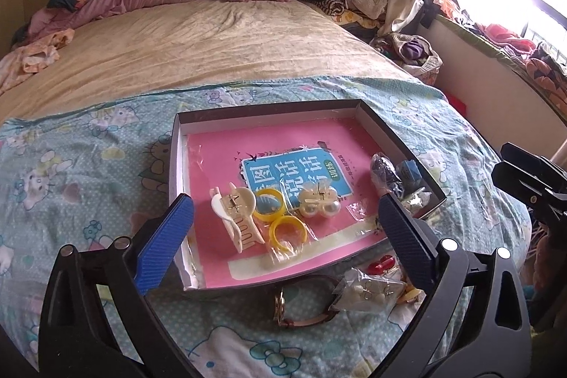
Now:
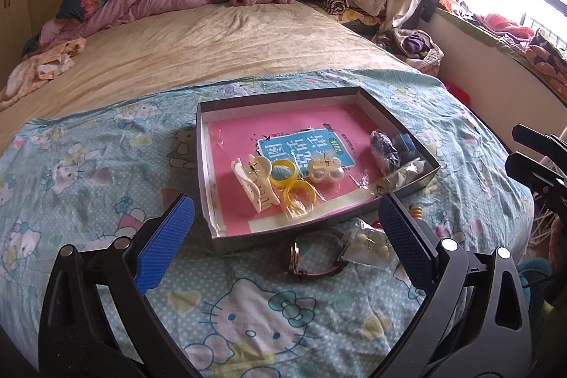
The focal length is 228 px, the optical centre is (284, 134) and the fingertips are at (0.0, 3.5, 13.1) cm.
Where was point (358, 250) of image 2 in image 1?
[352, 301]
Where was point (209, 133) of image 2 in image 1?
[188, 149]
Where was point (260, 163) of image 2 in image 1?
[243, 196]
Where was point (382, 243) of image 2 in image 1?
[380, 291]
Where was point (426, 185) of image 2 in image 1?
[429, 216]
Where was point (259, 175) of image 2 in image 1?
[240, 211]
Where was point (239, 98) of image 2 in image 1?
[223, 108]
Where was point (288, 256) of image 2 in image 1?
[272, 305]
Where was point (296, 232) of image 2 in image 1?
[282, 281]
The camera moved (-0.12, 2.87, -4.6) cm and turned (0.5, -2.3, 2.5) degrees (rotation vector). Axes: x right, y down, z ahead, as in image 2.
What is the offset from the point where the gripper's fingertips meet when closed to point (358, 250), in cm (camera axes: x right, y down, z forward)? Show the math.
Same point in image 1: (352, 301)
Lens distortion: too large to triangulate
Depth ≈ 19.5 cm
Right of the camera ≈ 7.3 cm
Down from the camera ≈ 11.5 cm
Offset = (right, down, depth) - fingertips = (7.3, 11.5, 19.5) - (0.0, 3.5, 13.1) = (7.3, 8.0, 6.4) cm
Would the fingertips close on that exact spot? no
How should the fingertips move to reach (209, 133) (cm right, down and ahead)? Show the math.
Same point in image 1: (188, 149)
Lens distortion: small
Corrected for the turn = (188, 149) rotated by (-0.5, 2.3, -2.5) degrees = (199, 155)
Parallax in y = 155 - 133 = 22 px
Pixels from centre = 155 - 134 = 21 px
Depth = (focal length × move down - pixels from centre × move ahead) / parallax = (228 × 2.87 - 21 × (-4.6)) / 22 = (654.36 - (-96.6)) / 22 = 750.96 / 22 = 34.1 cm
Right of the camera ≈ -11.7 cm
Down from the camera ≈ -0.1 cm
Offset = (right, down, depth) - fingertips = (-11.7, -0.1, 34.1) - (0.0, 3.5, 13.1) = (-11.7, -3.6, 21.0) cm
Would the fingertips close on that exact spot? no
